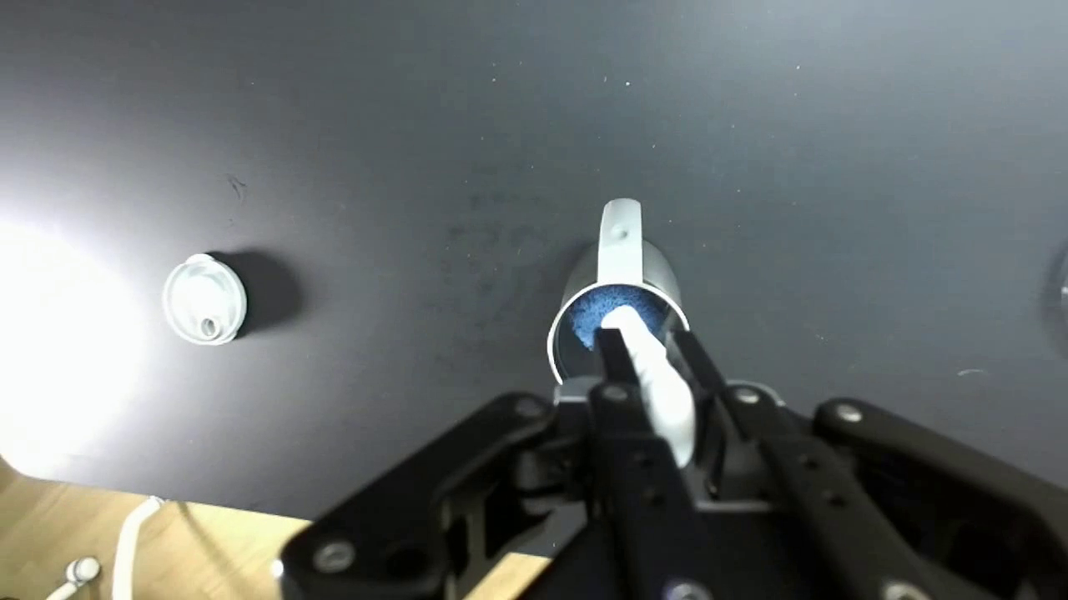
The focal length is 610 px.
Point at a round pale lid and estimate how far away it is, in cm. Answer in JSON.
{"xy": [204, 301], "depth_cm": 62.6}
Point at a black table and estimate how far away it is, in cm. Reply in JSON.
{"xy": [401, 150], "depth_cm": 58.3}
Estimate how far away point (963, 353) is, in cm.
55.5
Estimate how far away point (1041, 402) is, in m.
0.555
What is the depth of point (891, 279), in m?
0.549
